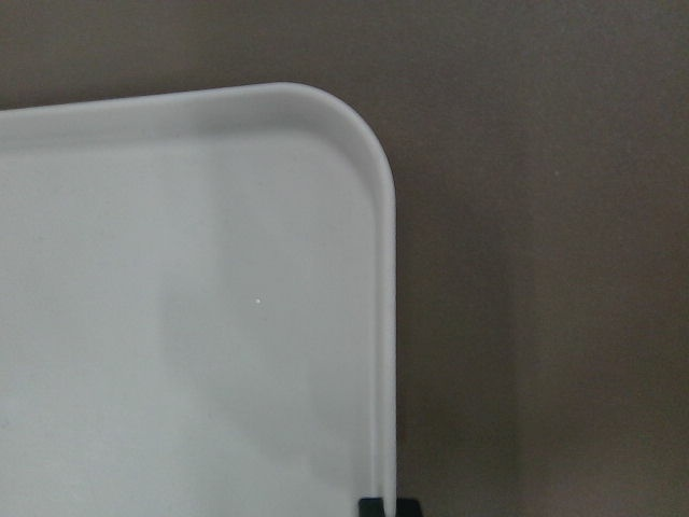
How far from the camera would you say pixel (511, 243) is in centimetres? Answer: 15.4 cm
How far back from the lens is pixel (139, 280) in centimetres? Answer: 17.7 cm
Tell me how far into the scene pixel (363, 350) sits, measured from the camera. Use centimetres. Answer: 16.0 cm
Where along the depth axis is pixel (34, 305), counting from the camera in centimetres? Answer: 18.7 cm
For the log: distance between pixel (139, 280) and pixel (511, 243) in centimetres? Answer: 12.7 cm
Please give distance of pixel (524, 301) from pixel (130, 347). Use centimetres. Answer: 13.7 cm
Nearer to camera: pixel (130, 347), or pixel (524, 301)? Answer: pixel (524, 301)
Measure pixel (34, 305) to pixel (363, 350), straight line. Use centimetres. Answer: 12.6 cm
